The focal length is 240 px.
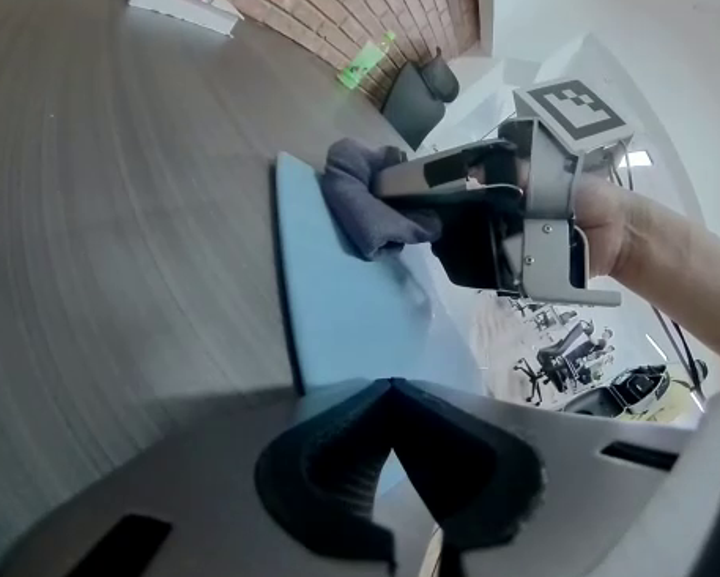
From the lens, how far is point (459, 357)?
196 millimetres

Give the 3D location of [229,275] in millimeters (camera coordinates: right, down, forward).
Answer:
(-59, -5, 102)

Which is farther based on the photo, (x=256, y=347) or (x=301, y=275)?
(x=301, y=275)

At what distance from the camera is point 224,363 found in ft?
0.277

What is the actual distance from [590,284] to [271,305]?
18.6 centimetres

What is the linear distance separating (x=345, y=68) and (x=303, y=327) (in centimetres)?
77.2

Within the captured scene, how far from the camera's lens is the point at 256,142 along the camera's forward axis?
0.159 metres

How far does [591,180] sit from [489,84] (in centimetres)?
166.3

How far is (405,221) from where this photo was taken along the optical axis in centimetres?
15.8

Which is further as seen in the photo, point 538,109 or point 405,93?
point 405,93

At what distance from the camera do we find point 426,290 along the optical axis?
210 millimetres

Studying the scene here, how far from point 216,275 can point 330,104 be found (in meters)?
0.398

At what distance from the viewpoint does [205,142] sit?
12.3cm

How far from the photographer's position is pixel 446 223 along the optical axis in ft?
0.540

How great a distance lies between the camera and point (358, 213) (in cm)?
15.8

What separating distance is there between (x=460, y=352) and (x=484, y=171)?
0.153 meters

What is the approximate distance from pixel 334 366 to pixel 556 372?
3.818 m

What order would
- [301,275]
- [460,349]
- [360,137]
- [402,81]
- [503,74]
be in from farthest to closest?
[503,74] > [402,81] > [360,137] > [460,349] > [301,275]

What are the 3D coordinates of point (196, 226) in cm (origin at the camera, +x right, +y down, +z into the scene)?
(-7.8, -2.7, 10.0)

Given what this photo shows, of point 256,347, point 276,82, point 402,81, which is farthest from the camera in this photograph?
point 402,81

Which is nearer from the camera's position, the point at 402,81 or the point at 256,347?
the point at 256,347

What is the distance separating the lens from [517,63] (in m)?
0.834

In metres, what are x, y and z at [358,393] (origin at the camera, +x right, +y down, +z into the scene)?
(-0.001, 0.044, 0.098)
